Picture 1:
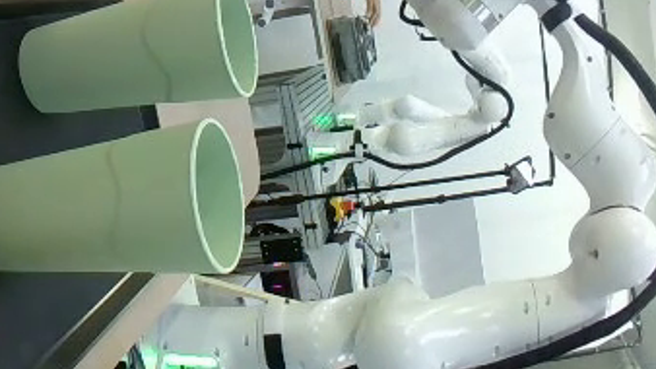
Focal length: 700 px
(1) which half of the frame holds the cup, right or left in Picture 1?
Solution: left
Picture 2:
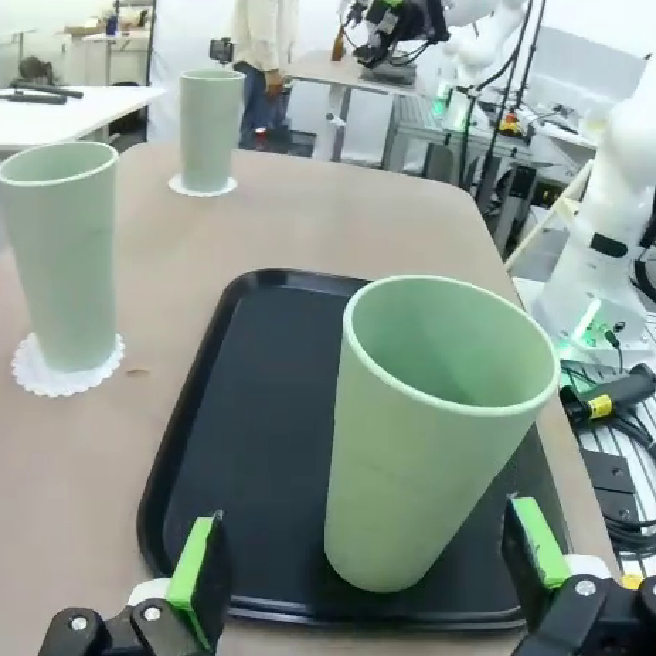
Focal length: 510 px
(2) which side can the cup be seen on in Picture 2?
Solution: right
